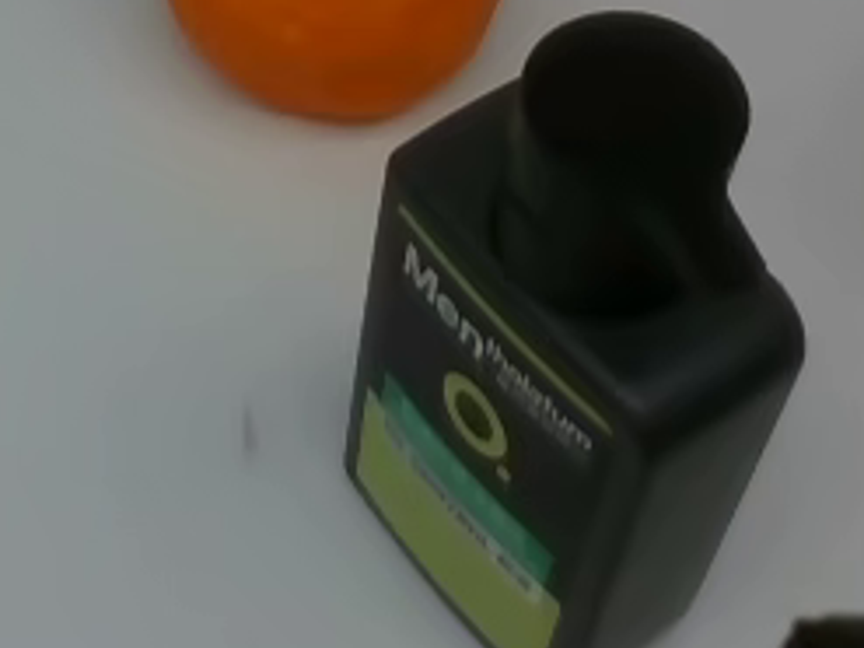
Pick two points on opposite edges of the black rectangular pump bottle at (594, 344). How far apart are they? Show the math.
Physical size ≈ 8.3 cm
Edges: (433, 128), (728, 524)
Apparent size = √((728 − 433)² + (524 − 128)²) = 494 px
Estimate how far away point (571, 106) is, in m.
0.298
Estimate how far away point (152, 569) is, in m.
0.402
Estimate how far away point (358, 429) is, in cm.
39.4
